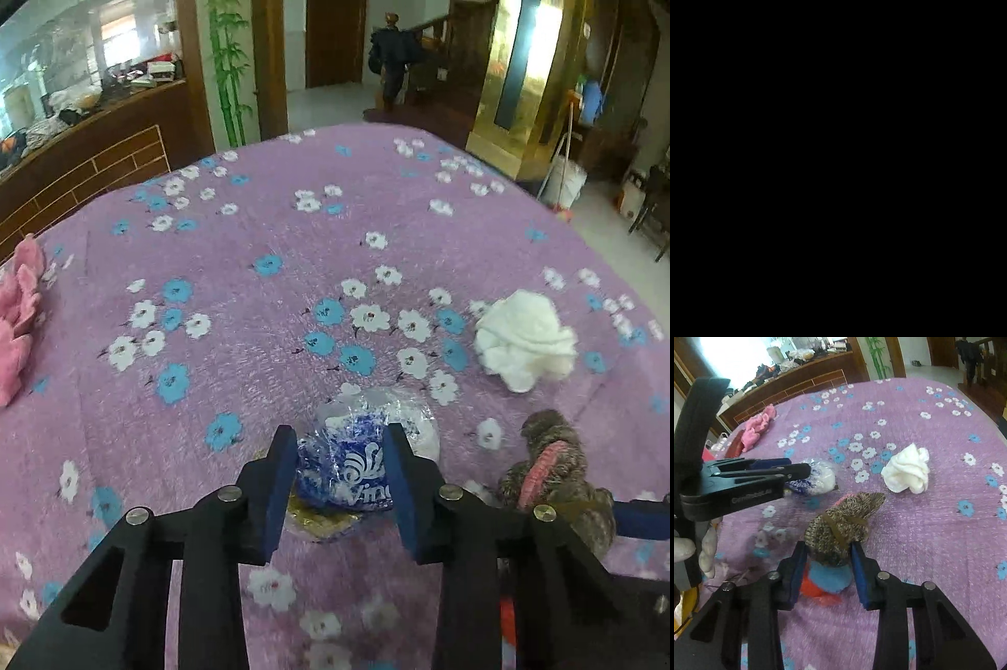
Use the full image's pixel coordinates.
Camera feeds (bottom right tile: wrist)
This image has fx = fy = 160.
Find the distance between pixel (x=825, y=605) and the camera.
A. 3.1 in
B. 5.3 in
B.
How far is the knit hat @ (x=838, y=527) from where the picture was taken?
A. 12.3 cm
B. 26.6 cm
A.
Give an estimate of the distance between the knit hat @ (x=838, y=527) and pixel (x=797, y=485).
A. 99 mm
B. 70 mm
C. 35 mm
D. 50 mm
B.
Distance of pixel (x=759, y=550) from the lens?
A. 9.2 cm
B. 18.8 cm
B.
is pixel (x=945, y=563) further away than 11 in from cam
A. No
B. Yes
A.
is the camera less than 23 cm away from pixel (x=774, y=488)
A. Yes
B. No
A.
